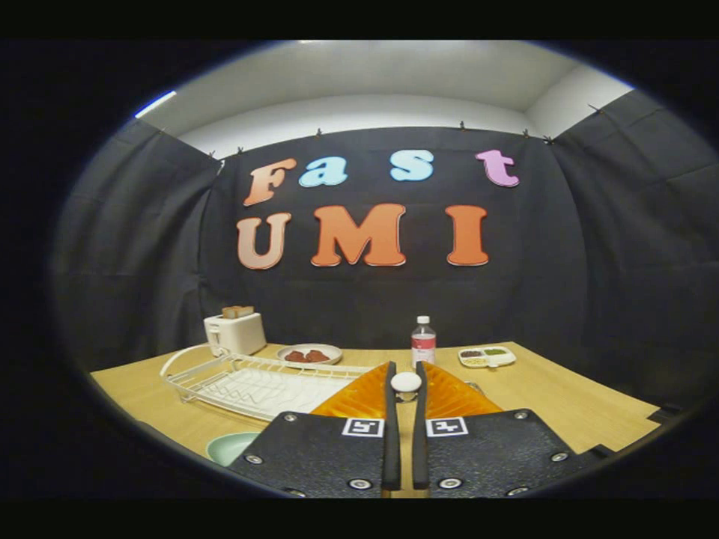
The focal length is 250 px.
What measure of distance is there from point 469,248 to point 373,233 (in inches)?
13.49

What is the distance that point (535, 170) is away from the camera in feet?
2.522

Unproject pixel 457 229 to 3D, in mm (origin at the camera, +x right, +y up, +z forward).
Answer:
(340, 166, 807)

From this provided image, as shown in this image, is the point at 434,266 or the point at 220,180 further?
the point at 220,180

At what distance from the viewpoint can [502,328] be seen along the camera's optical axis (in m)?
0.747

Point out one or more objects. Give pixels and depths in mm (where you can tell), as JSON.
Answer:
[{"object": "toaster", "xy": [235, 332], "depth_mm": 664}, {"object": "bottle", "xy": [423, 340], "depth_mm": 562}, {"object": "wooden table", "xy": [572, 404], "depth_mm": 262}, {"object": "pale green plate", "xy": [231, 447]}, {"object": "divided tray", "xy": [486, 356], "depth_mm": 594}, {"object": "white spoon", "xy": [406, 382]}]

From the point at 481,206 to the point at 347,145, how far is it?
2.034 feet

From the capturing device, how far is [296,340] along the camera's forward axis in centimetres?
85.3

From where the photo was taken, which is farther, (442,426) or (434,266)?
(434,266)

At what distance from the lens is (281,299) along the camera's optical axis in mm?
879

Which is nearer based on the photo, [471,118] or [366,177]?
[366,177]

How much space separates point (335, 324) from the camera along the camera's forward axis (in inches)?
32.94

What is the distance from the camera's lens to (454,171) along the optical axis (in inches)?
32.81

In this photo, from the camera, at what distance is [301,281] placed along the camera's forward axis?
0.874 m

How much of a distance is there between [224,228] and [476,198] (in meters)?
1.054

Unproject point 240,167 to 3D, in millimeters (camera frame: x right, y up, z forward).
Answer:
(-604, 569, 1004)

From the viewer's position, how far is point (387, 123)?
1141 mm

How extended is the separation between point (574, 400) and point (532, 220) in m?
0.774
